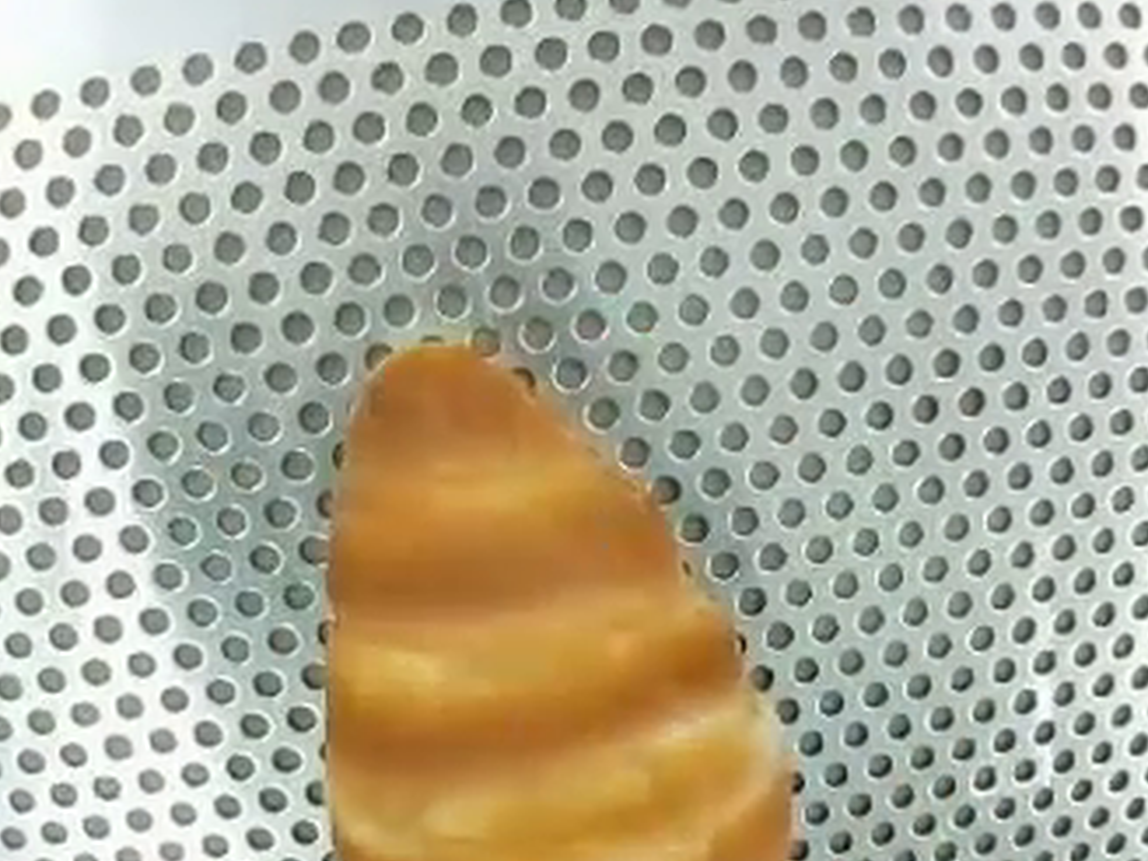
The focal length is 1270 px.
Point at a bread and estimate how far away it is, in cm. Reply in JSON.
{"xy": [558, 764], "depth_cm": 16.5}
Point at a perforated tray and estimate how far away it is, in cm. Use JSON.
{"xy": [978, 194], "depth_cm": 19.0}
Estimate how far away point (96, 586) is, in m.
0.195
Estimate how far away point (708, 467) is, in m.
0.198
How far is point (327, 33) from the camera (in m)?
0.172
